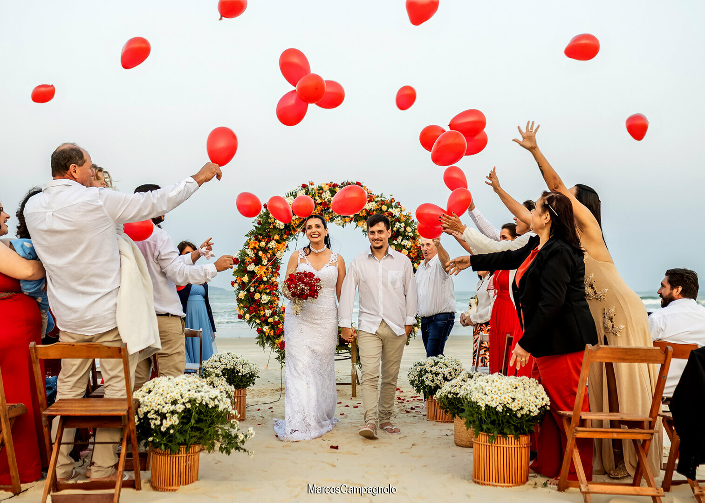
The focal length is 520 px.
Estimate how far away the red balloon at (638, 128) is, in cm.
635.9
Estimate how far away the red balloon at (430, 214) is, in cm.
636.3
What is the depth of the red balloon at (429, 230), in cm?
662.9
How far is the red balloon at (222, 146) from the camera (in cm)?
494.9
